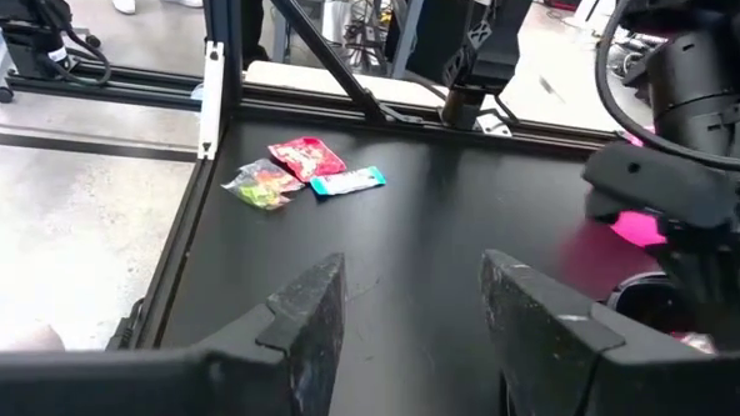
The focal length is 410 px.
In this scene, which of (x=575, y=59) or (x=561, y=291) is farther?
(x=575, y=59)

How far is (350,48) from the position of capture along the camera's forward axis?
2.581 meters

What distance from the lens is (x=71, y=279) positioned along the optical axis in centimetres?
120.6

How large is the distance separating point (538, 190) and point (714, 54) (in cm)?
35.5

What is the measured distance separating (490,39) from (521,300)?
0.533 meters

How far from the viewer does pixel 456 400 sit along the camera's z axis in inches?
13.68

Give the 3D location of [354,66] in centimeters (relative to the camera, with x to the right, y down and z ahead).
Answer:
(-9.3, -85.2, 245.0)

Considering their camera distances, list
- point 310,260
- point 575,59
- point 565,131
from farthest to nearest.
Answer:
point 575,59 → point 565,131 → point 310,260

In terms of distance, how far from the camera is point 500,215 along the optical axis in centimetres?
53.9

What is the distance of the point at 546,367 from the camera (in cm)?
7.4

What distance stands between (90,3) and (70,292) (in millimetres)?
2288

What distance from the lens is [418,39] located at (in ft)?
6.785

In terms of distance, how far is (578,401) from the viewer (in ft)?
0.212

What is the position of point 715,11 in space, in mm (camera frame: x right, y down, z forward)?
(219, -124, 253)

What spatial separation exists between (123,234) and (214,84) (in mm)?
1069

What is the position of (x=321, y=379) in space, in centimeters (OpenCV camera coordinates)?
(-0.9, 3.4, 8.0)

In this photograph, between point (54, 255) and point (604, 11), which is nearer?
point (54, 255)

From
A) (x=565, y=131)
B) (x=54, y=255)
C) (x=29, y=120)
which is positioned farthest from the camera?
(x=29, y=120)

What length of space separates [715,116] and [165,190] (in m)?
1.609

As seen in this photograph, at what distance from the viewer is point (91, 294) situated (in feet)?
3.877

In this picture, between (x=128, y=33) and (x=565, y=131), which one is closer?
(x=565, y=131)

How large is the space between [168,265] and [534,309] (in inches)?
15.31

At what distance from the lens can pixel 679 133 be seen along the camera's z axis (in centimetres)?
25.5
